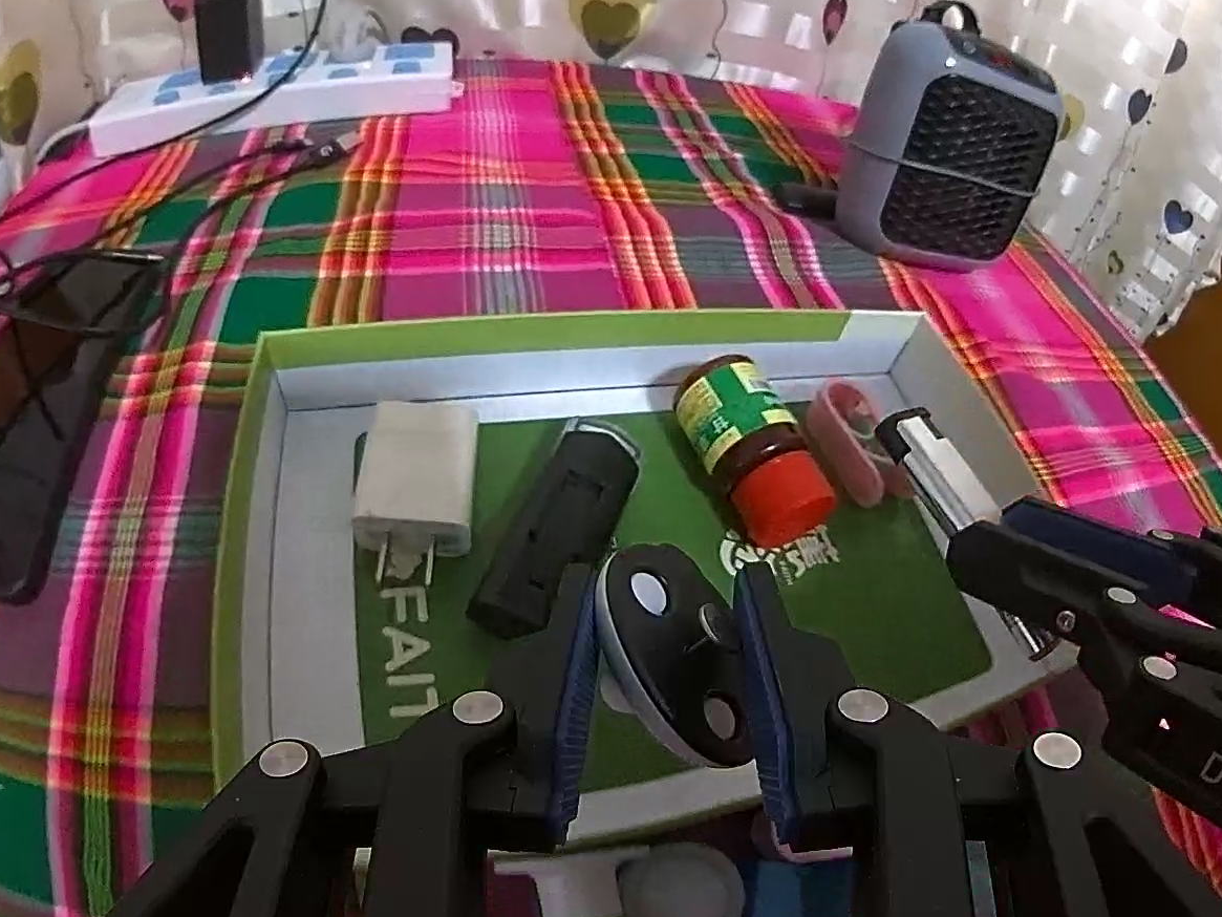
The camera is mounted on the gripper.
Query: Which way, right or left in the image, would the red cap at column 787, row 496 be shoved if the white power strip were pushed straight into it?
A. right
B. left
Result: A.
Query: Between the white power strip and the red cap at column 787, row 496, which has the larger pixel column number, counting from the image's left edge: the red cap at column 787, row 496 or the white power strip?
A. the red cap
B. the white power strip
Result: A.
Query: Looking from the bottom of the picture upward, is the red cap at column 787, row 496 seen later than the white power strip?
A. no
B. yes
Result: A.
